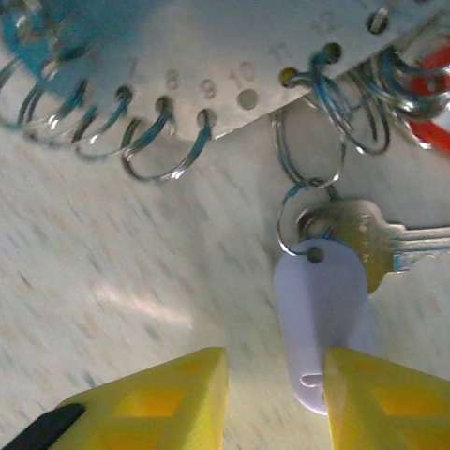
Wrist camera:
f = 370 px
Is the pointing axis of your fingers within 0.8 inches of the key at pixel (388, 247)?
no
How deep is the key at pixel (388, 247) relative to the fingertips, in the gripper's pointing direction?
Approx. 0.3 inches.
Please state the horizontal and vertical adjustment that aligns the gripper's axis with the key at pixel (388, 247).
1.1 inches right and 1.2 inches up.
